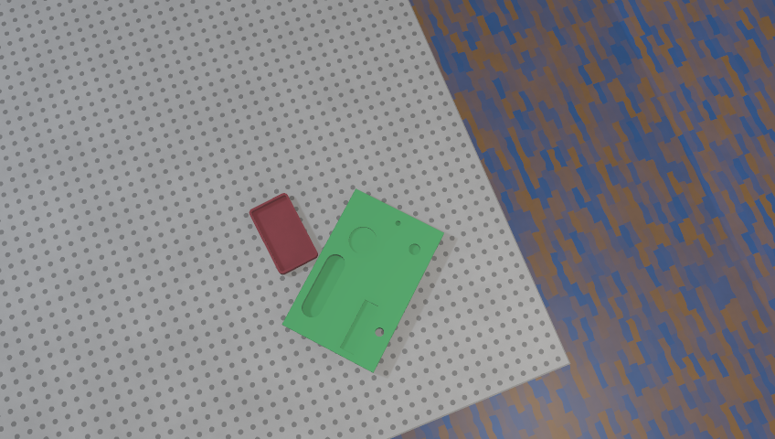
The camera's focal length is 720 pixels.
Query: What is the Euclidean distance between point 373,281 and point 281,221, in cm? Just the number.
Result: 15
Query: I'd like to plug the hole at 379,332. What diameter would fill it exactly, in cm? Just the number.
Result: 1
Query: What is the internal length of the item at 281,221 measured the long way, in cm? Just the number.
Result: 9
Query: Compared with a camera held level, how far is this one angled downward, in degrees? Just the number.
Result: 77
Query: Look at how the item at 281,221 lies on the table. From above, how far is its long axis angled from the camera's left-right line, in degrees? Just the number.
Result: 62
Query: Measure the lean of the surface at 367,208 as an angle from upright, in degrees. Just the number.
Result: 90
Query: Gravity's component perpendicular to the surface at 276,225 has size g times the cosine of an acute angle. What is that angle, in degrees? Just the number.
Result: 0
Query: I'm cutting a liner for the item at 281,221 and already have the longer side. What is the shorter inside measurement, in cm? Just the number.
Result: 5
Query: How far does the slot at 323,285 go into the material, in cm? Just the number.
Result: 1
